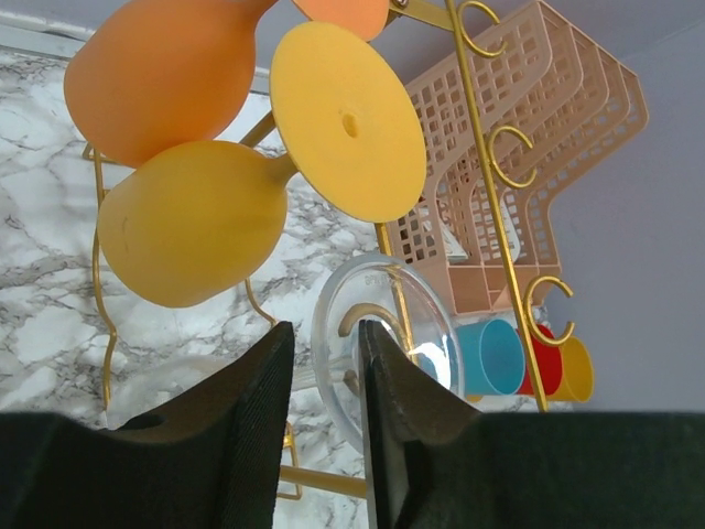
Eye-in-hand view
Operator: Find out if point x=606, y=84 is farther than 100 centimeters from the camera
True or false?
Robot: false
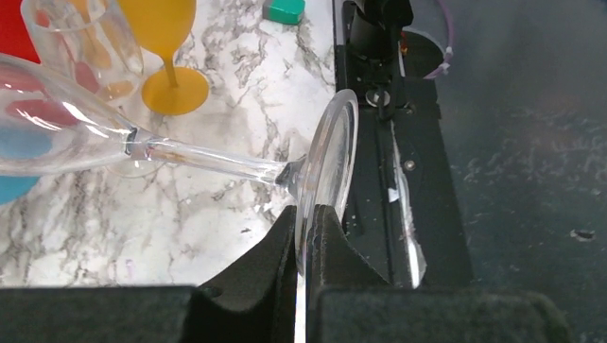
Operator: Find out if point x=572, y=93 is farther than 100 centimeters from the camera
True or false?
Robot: false
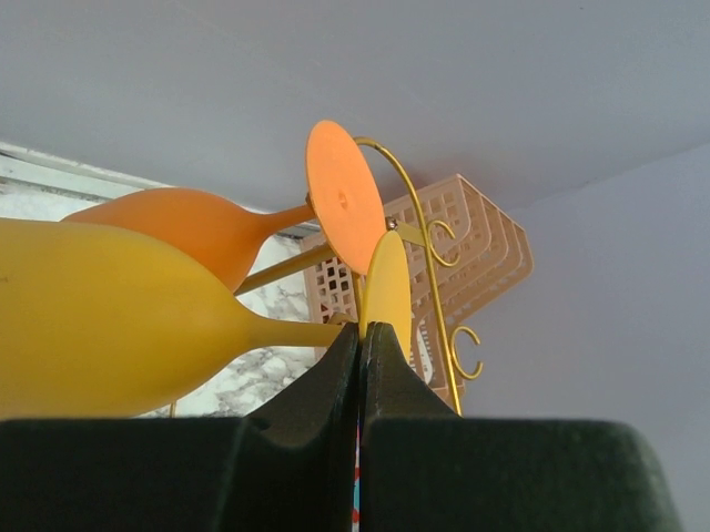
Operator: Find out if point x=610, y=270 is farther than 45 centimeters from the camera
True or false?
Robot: true
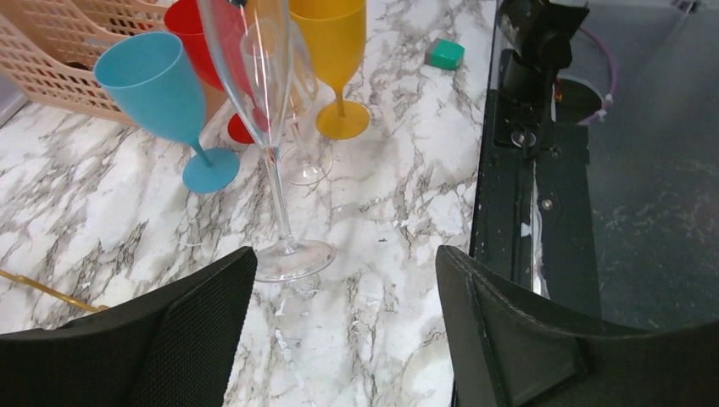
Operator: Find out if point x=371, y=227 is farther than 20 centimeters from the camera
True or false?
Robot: true
